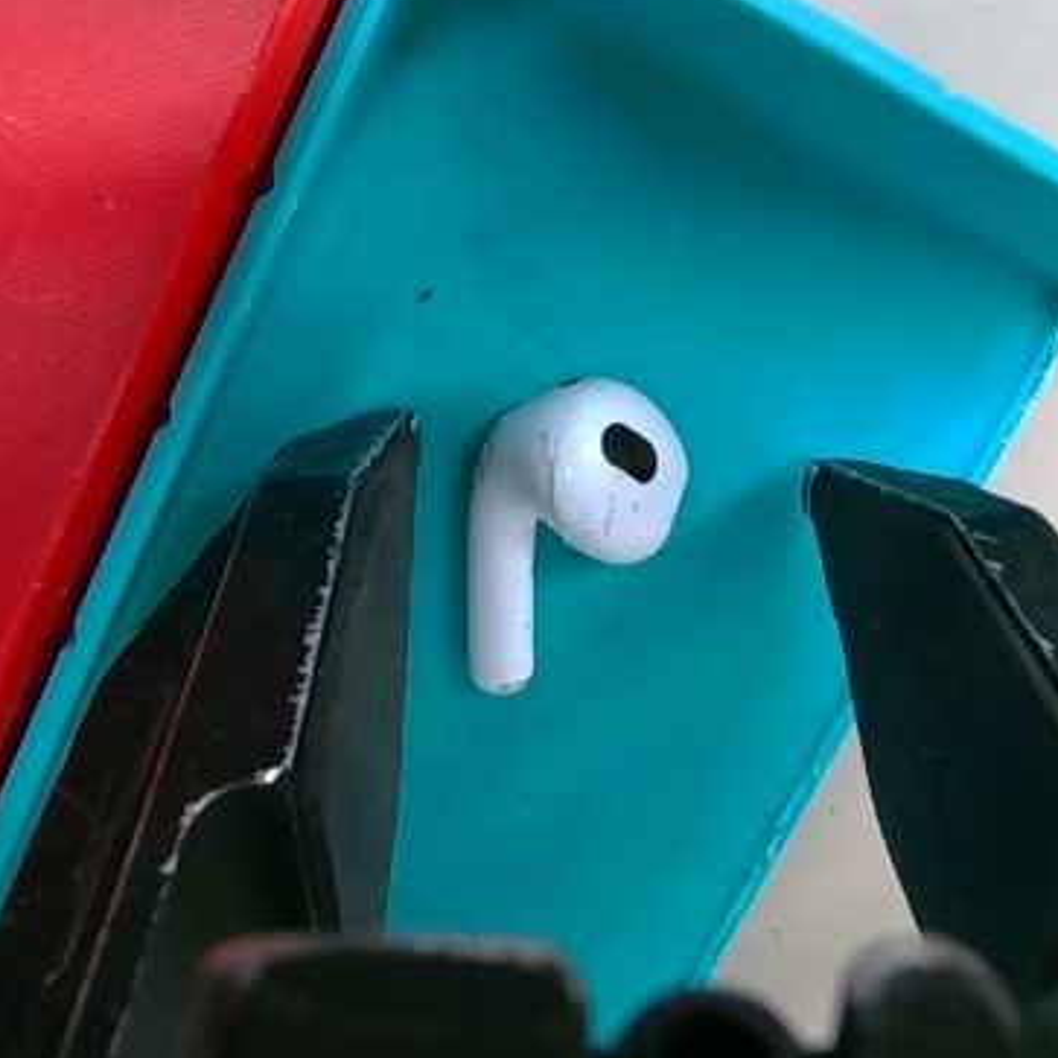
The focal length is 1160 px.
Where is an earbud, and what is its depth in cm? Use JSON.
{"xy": [584, 461], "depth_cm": 9.2}
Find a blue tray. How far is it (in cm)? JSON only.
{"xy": [575, 155], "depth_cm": 9.8}
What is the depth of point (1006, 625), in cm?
7.1
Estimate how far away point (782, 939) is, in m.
0.111
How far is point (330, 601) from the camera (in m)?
0.074
